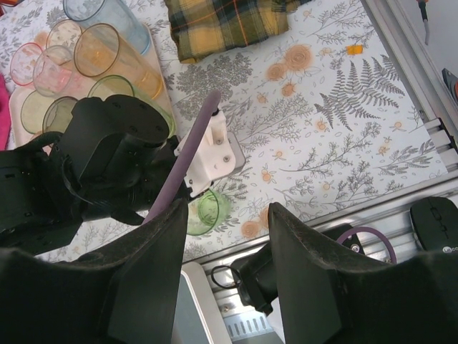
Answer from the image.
### Robot, how far are your fingertips from the cloth located at (x=205, y=26)?
0.44 m

### Need to know: does aligning with the bluish tumbler require a leftward move of the jaws? Reply YES or NO.
YES

### Give me the depth of the bluish tumbler.
0.43 m

